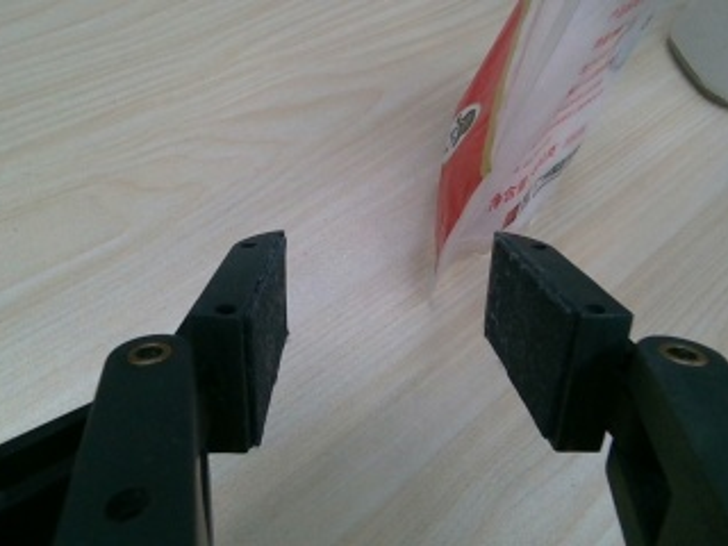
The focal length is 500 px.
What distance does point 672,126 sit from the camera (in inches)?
9.37

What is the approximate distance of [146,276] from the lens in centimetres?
16.6

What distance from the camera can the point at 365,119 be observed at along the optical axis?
217 millimetres

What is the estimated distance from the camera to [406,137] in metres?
0.214

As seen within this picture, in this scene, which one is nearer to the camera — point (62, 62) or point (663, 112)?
point (62, 62)

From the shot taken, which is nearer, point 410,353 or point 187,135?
point 410,353

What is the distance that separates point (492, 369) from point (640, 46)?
21.9 centimetres

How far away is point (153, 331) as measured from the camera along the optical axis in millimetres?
156

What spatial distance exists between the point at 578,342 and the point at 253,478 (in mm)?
100

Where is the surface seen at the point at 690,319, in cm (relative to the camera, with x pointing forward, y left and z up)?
(18.1, -12.0, -1.7)

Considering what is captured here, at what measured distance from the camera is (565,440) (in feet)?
0.274

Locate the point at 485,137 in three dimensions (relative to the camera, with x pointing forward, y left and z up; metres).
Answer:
(0.133, -0.033, 0.036)

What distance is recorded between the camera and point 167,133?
20.0cm

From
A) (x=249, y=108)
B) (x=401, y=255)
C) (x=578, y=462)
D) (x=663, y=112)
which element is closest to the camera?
(x=578, y=462)

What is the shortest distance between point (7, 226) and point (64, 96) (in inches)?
2.65

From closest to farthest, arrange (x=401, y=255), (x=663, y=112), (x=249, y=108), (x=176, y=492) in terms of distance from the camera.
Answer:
(x=176, y=492), (x=401, y=255), (x=249, y=108), (x=663, y=112)

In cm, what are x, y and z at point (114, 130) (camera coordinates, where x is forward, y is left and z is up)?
(19.7, 10.1, 5.8)

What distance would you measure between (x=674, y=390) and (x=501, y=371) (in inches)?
3.89

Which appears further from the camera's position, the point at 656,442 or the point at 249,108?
the point at 249,108

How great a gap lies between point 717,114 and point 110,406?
295 millimetres

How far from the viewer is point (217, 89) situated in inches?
8.52

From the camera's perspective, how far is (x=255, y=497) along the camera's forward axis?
13.5 centimetres

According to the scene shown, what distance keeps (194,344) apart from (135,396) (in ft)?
0.047
